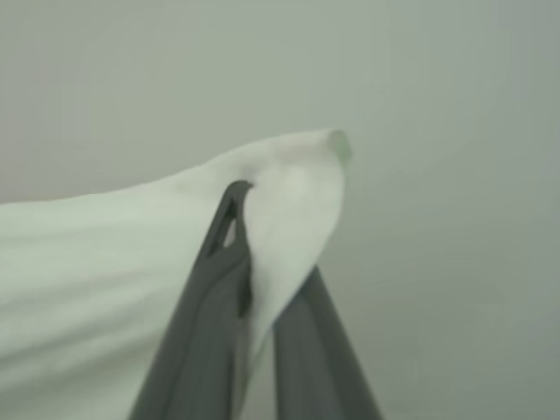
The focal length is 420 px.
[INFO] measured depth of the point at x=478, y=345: 298 millimetres.
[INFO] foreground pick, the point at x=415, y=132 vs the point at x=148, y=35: The point at x=148, y=35.
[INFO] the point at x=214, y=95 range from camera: 212 millimetres.
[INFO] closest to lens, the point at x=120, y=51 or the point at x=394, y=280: The point at x=120, y=51.
